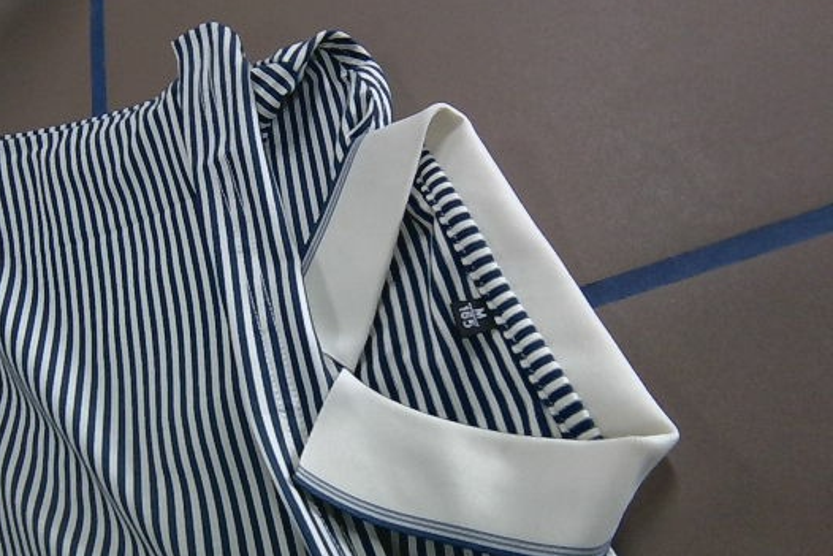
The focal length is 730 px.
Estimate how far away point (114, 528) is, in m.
0.295
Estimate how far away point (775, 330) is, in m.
0.238
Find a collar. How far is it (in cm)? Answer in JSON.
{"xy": [545, 499], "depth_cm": 23.2}
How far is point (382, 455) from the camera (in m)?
0.262
